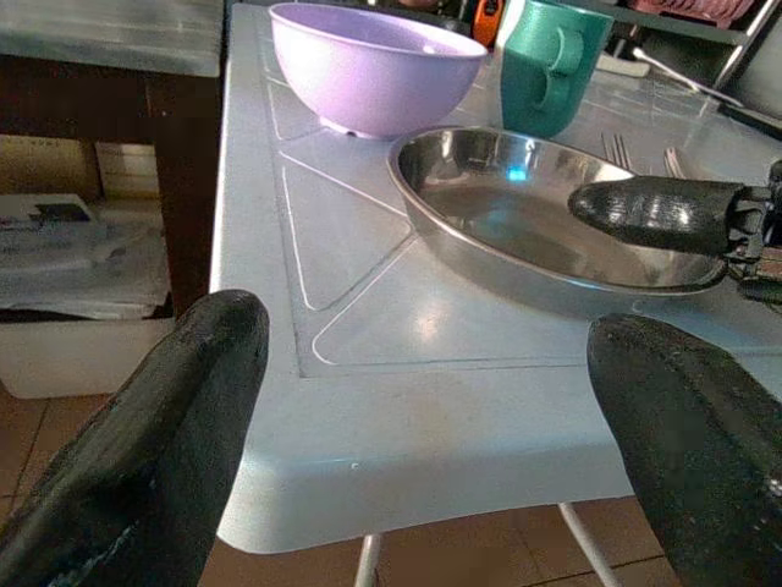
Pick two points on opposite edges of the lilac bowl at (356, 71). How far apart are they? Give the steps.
Physical span ≈ 11.8 cm
Endpoints: (276, 56), (464, 93)
Span in pixels = √((464 - 276)² + (93 - 56)²) = 192 px
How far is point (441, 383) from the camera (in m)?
0.165
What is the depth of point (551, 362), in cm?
18.4
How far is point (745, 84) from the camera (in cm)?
94.2
